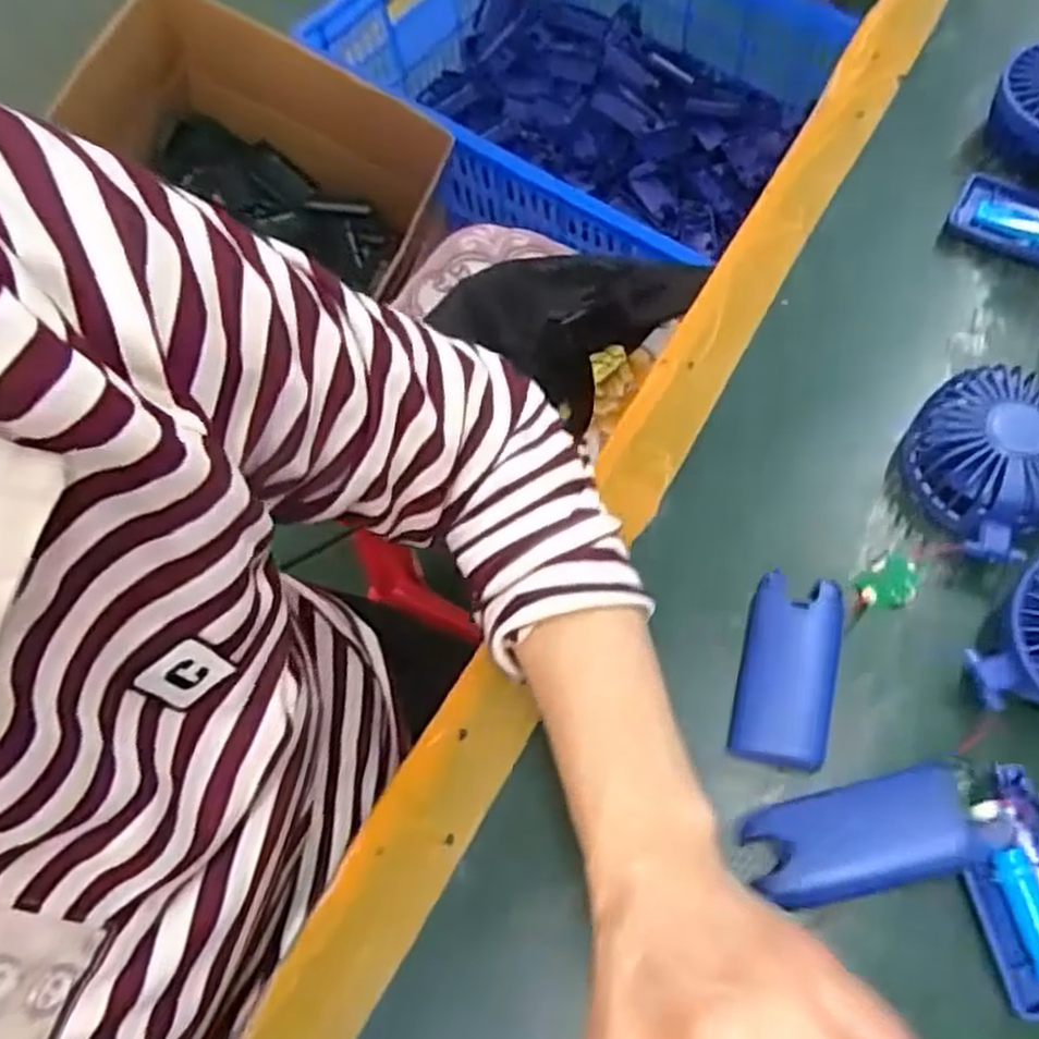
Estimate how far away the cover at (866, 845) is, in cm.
35.1
